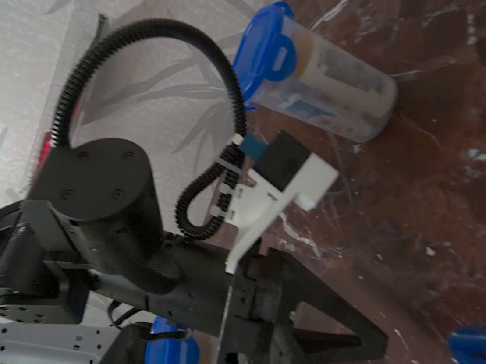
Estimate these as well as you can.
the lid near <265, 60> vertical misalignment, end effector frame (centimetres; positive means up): 5.5
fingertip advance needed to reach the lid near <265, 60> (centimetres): 18.8
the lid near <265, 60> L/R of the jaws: right
